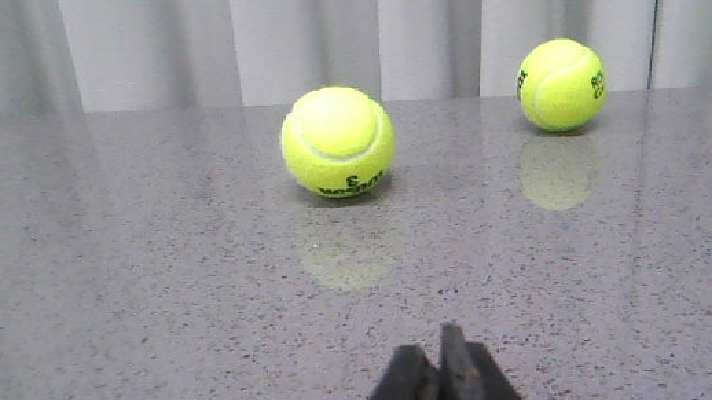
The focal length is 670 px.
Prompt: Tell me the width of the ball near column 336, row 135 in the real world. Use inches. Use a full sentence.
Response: The width of the ball near column 336, row 135 is 2.8 inches.

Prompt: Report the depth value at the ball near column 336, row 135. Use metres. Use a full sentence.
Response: Relative to the camera, the ball near column 336, row 135 sits at a depth of 0.405 metres.

